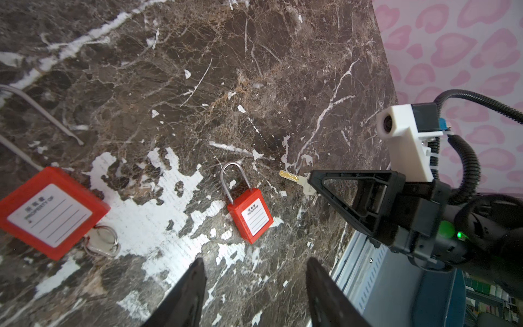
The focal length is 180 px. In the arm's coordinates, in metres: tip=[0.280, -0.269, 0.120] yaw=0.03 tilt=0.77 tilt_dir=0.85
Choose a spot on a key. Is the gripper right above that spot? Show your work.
Key: at (291, 176)
Spot straight below the gripper: (191, 224)
Offset right in the image ≈ 0.121 m
Offset up in the image ≈ 0.044 m
Image right, in the arm's axes = (cos(yaw), sin(yaw)) = (cos(0.03), sin(0.03)) = (1.000, 0.030)
Image up, in the arm's axes = (-sin(yaw), cos(yaw)) = (-0.030, 1.000)
Move = offset right × image right + offset up × image up = 0.121 × (1.000, 0.030) + 0.044 × (-0.030, 1.000) = (0.120, 0.048) m
New position = tip + move = (0.280, -0.269) + (0.120, 0.048) = (0.400, -0.221) m
Distance to move = √(0.120² + 0.048²) = 0.129 m
Lined up (within 0.02 m)? 0.129 ≥ 0.02, so no
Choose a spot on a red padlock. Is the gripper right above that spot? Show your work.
Red padlock: at (248, 209)
Spot straight below the gripper: (191, 224)
Offset right in the image ≈ 0.054 m
Offset up in the image ≈ 0.011 m
Image right, in the arm's axes = (cos(yaw), sin(yaw)) = (cos(0.03), sin(0.03)) = (1.000, 0.030)
Image up, in the arm's axes = (-sin(yaw), cos(yaw)) = (-0.030, 1.000)
Move = offset right × image right + offset up × image up = 0.054 × (1.000, 0.030) + 0.011 × (-0.030, 1.000) = (0.054, 0.013) m
New position = tip + move = (0.280, -0.269) + (0.054, 0.013) = (0.334, -0.256) m
Distance to move = √(0.054² + 0.013²) = 0.056 m
Lined up (within 0.02 m)? 0.056 ≥ 0.02, so no
